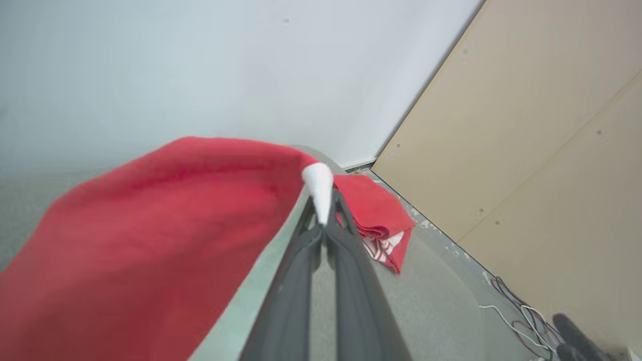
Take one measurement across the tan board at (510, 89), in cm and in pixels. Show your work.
Real size ≈ 57.7 cm
Opposite edges: (461, 39), (564, 143)
Size in the image = √((564 − 461)² + (143 − 39)²) = 146 px
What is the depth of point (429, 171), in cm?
119.7
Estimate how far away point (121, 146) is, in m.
0.392
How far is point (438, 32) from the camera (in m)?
0.931
